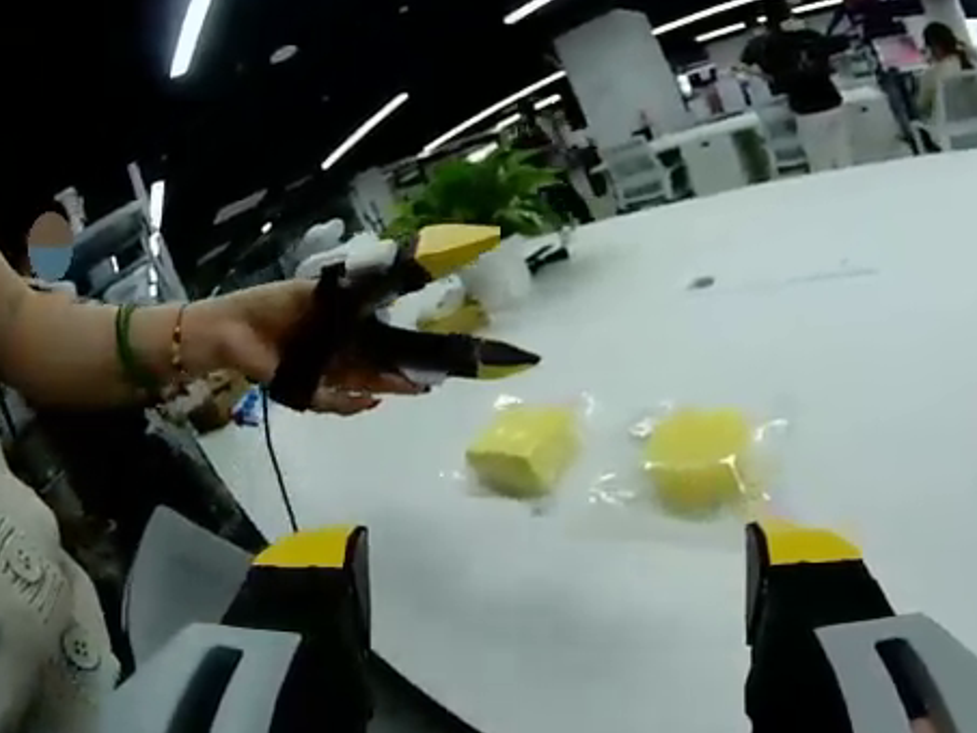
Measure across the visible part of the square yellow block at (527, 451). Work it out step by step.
Physical size: about 10.1 cm
Edge pixels: (466, 451), (576, 451)
Size in pixels = 576 - 466 = 110 px
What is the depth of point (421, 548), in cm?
36.5
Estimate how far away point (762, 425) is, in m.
0.335
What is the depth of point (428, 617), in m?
0.286
